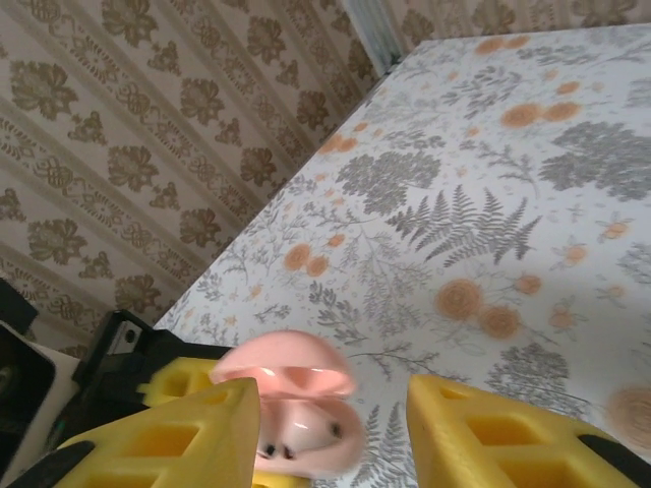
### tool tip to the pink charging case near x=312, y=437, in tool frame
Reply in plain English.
Should be 0.2 in left, 1.1 in down and 0.4 in forward.

